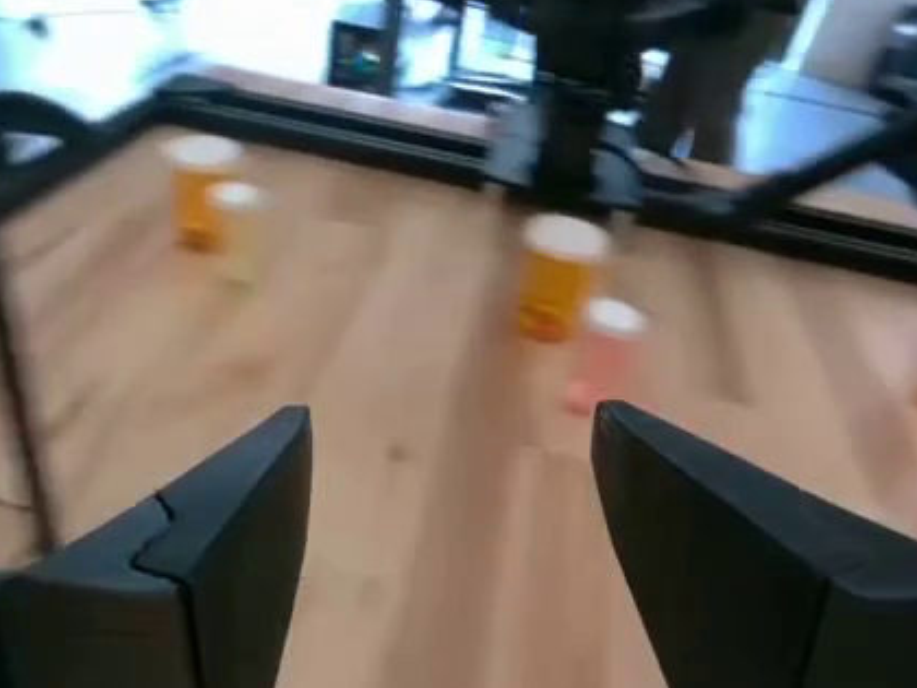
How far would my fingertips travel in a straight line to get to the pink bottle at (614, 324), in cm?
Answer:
My estimate: 26 cm.
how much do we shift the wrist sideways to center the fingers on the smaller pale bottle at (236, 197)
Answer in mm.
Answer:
Probably 99 mm left.
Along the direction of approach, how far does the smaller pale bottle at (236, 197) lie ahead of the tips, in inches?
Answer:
12 in in the pointing direction.
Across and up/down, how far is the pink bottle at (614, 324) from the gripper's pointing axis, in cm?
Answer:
It's 10 cm right and 7 cm down.
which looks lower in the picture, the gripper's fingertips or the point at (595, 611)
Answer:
The point at (595, 611) is lower in the picture.
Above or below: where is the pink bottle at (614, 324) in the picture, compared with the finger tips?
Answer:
The pink bottle at (614, 324) appears above the finger tips in the picture.
